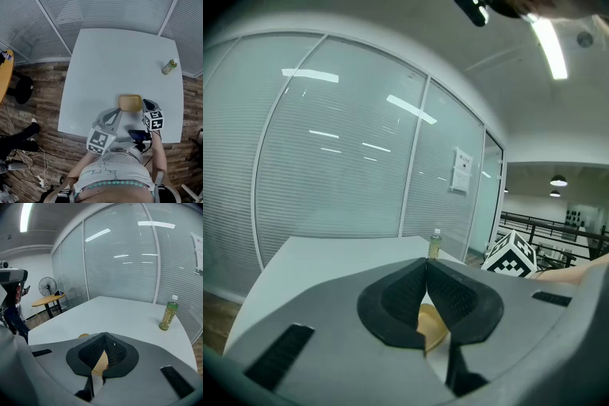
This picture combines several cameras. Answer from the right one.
the point at 415,220 depth: 1.03 metres
viewer distance to the point at 396,217: 0.94 metres
farther from lens, the point at 468,105 or the point at 504,263: the point at 468,105
depth to the point at 523,199: 3.92 metres
camera-to-point at 422,212 distance: 1.04 metres
distance the point at 523,199 to the point at 415,220: 5.96 metres
the point at 411,198 range from camera: 0.97 metres
